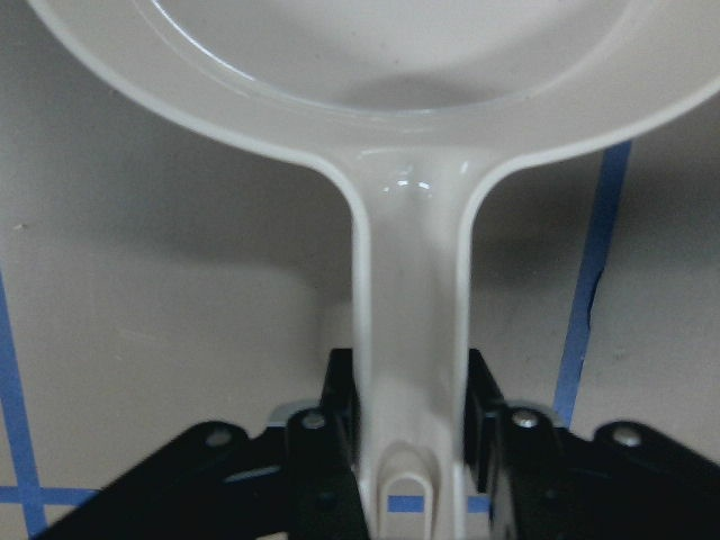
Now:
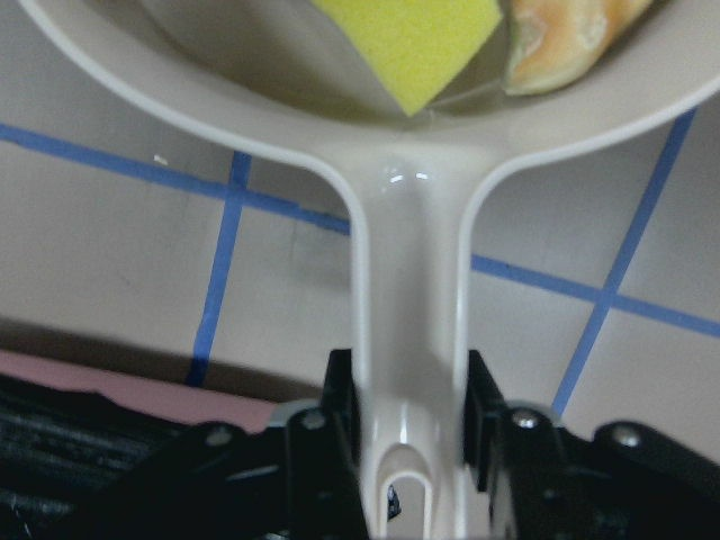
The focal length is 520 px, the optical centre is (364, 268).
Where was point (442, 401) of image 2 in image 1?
moved
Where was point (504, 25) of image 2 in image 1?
out of view
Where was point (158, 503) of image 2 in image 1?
on the gripper
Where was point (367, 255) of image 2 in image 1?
moved
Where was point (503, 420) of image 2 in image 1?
on the gripper
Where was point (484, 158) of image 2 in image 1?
moved
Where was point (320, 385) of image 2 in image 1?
out of view
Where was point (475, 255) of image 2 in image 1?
out of view
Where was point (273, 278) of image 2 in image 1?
out of view
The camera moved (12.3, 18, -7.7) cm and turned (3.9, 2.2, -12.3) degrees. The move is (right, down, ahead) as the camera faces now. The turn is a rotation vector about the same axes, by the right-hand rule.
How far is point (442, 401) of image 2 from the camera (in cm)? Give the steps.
Match in image 1: it moved, so can't triangulate
Estimated depth ~ 14.1 cm
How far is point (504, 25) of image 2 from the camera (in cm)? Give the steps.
Match in image 1: out of view, so can't triangulate
Estimated depth ~ 15.9 cm
